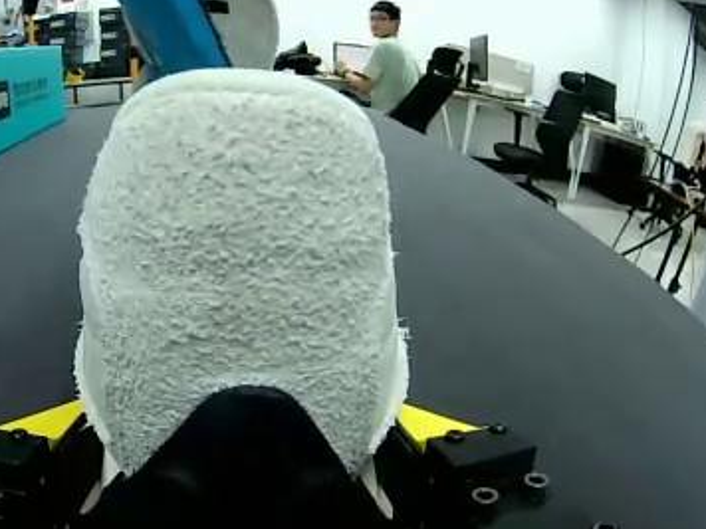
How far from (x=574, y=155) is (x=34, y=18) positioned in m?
4.723

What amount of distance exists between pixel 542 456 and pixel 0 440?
0.581 feet

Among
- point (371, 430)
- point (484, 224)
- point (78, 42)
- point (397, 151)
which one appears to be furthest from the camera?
point (78, 42)

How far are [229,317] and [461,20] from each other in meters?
3.854

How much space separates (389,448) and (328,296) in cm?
4.3

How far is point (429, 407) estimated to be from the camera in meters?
0.165

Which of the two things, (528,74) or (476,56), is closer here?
(476,56)

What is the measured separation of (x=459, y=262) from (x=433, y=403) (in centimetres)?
14.2

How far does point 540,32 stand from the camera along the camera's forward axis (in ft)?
11.143

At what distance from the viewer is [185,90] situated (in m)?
0.062

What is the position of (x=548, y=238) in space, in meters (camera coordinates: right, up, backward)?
(0.185, 0.021, -0.362)

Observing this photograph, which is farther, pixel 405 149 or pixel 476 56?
pixel 476 56

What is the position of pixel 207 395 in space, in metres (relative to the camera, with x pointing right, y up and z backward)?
(-0.025, -0.024, -0.068)

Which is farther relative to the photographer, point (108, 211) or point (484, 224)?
point (484, 224)

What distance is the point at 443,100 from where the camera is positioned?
7.163 ft

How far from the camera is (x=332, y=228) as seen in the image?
0.072m

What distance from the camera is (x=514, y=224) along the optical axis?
1.244ft

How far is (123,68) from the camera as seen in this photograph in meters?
2.241

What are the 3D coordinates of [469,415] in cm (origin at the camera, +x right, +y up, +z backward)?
(5.1, -6.2, -16.4)

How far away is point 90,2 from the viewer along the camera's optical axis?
223.6cm

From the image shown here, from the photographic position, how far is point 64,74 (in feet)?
6.990

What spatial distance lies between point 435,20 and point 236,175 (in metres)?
3.699

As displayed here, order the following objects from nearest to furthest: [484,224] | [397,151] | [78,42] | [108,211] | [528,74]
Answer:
[108,211] → [484,224] → [397,151] → [78,42] → [528,74]
